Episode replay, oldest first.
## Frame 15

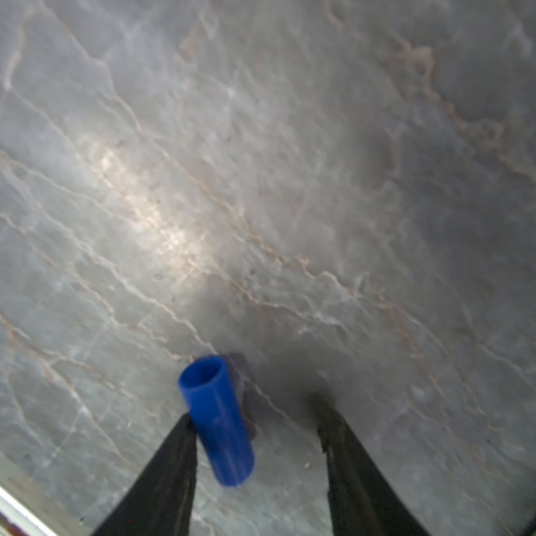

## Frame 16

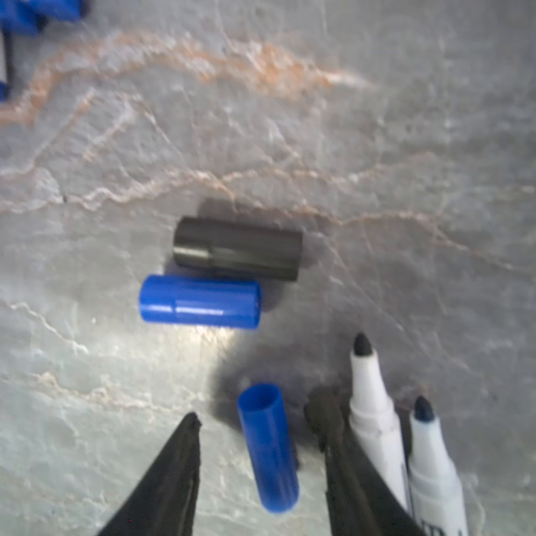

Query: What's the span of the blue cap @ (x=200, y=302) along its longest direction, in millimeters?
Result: 35 mm
